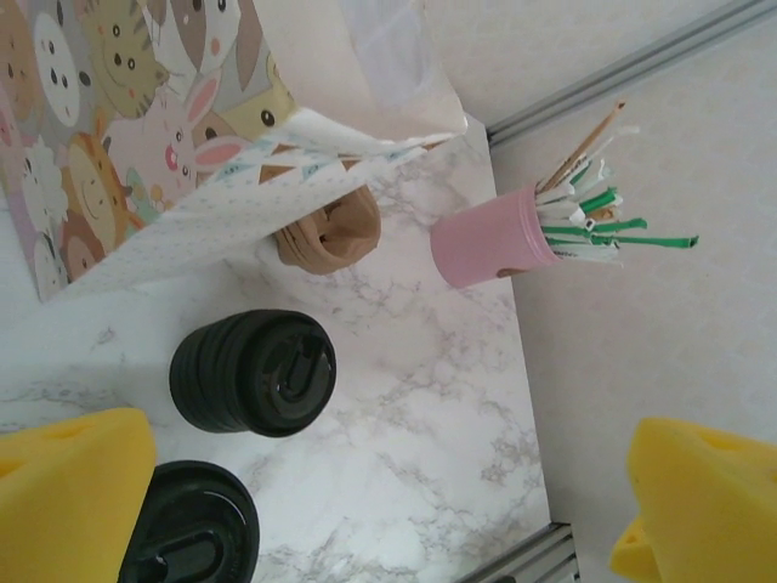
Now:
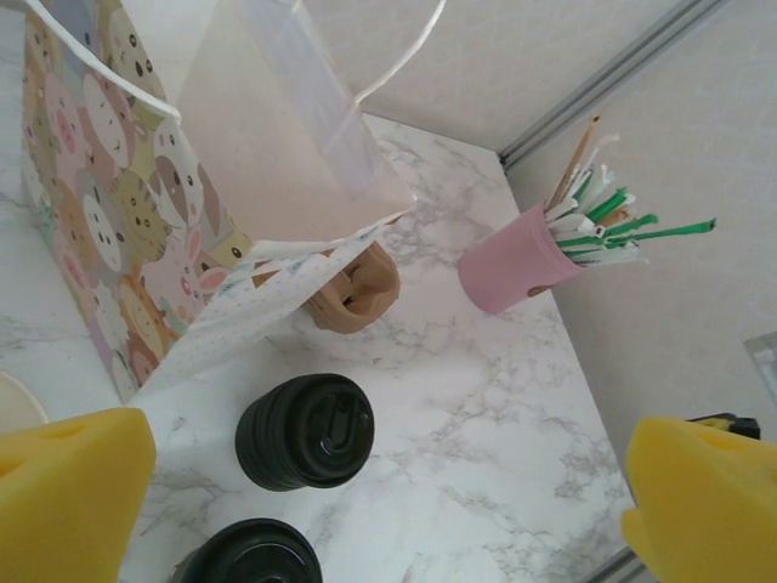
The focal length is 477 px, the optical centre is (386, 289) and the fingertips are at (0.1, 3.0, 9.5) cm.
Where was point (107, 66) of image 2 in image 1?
out of view
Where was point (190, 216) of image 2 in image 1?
[205, 58]
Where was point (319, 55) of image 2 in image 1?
out of view
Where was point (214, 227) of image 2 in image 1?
[242, 77]
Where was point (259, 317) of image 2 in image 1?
[237, 228]
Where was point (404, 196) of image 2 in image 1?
[453, 118]
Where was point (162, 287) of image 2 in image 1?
[134, 155]
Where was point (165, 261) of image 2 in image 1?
[148, 121]
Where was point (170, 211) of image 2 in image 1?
[173, 50]
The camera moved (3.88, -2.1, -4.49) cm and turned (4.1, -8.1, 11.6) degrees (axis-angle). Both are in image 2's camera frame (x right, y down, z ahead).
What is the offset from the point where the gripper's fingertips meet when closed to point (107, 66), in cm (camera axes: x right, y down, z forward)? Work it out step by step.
In image 1: out of view, so can't triangulate
Estimated depth ≈ 22.5 cm
Right of the camera ≈ -13.4 cm
Down from the camera ≈ -10.7 cm
From the fingertips = (right, down, depth) − fingertips = (-13.4, -10.7, 22.5) − (0.1, 3.0, 9.5) = (-13.5, -13.7, 13.0) cm
Between the fingers? no
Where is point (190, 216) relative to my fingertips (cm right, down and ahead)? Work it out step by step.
In image 1: (205, 58)
Lens distortion: small
Without the rotation = (205, 58) rotated by (-4.1, 8.1, -11.6) degrees = (247, 139)
Disparity in y = 139 − 216 = -77 px
Pixels from centre = 139 − 289 = -150 px
Depth = (focal length × move down − pixels from centre × move ahead) / disparity = (477 × (-2.1) − (-150) × (-4.49)) / (-77) = (-1001.7 − 673.5) / (-77) = -1675.2 / (-77) = 21.8 cm
Right of the camera = (x − centre x) × depth / focal length = (190 − 386) × 21.8 / 477 = -9.0 cm
Down from the camera = (y − centre y) × depth / focal length = (216 − 289) × 21.8 / 477 = -3.3 cm
From the fingertips = (right, down, depth) − fingertips = (-9.0, -3.3, 21.8) − (0.1, 3.0, 9.5) = (-9.1, -6.3, 12.3) cm
Between the fingers? no
